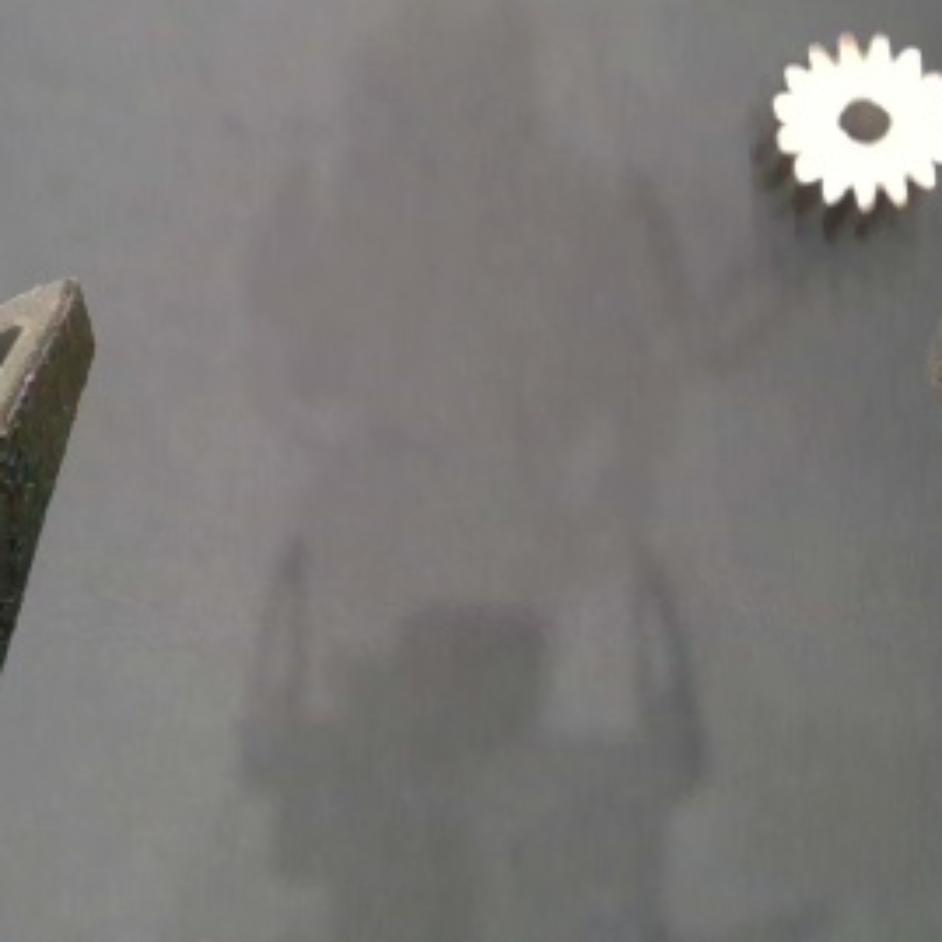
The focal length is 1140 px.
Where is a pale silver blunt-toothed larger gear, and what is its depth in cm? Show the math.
Pixel: (863, 106)
Opposite edges: (837, 56), (897, 206)
Size in pixels = √((897 - 837)² + (206 - 56)²) = 162 px
Actual size ≈ 4.8 cm
Distance = focal length × actual size / size in pixels = 1140 × 4.8 / 162 = 33.8 cm
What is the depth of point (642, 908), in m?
0.313
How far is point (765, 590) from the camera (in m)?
0.329
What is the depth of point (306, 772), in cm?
32.4
